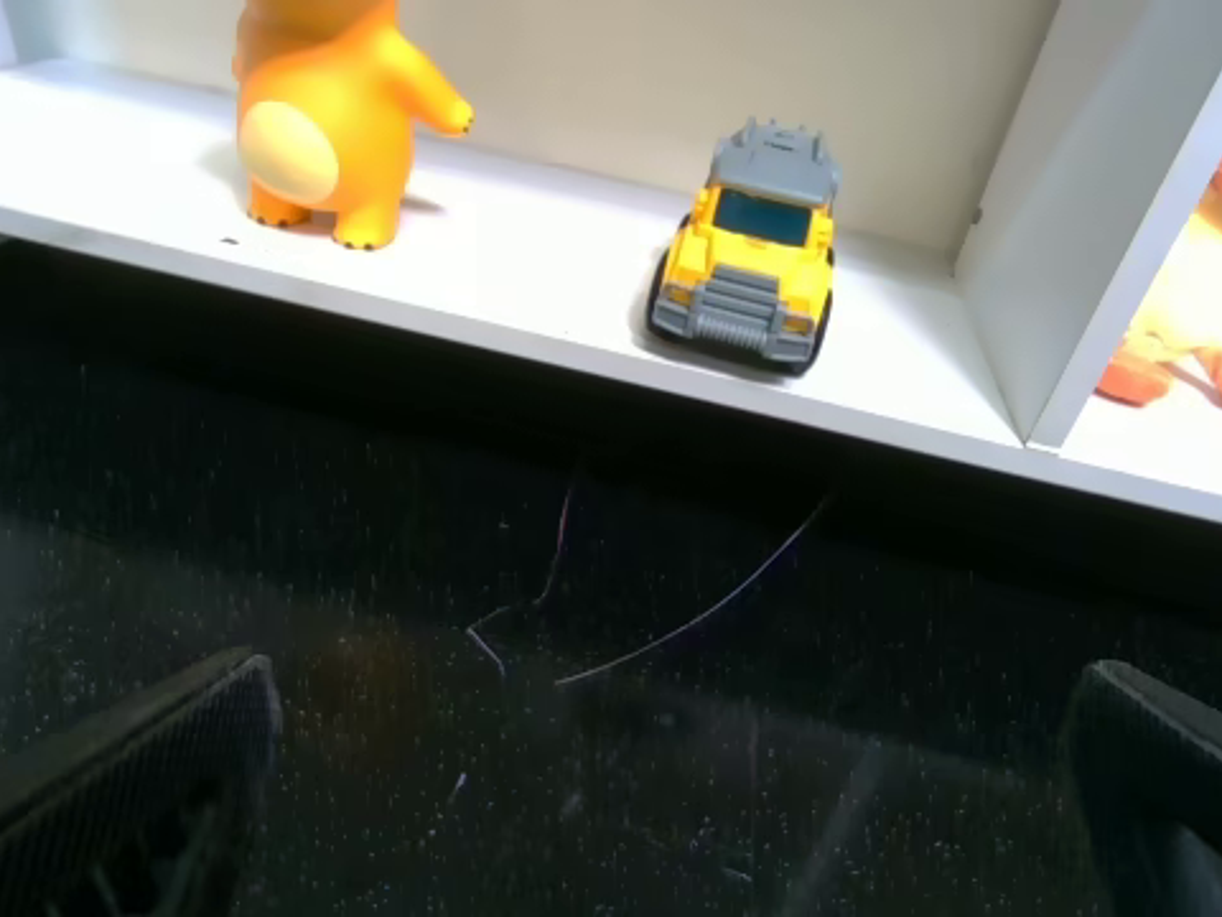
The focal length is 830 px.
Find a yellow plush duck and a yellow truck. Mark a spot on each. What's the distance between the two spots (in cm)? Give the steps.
Yellow plush duck: pixel (1195, 296), depth: about 33.4 cm
Yellow truck: pixel (737, 301), depth: about 27.5 cm
Offset across the image: about 19.6 cm
Depth offset = 33.4 - 27.5 = 5.9 cm
Distance = sqrt(offset across the image^2 + depth offset^2) = sqrt(19.6^2 + 5.9^2) = 20.5 cm
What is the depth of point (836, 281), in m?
0.388
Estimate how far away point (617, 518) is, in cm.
36.9
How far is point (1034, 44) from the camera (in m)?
0.379
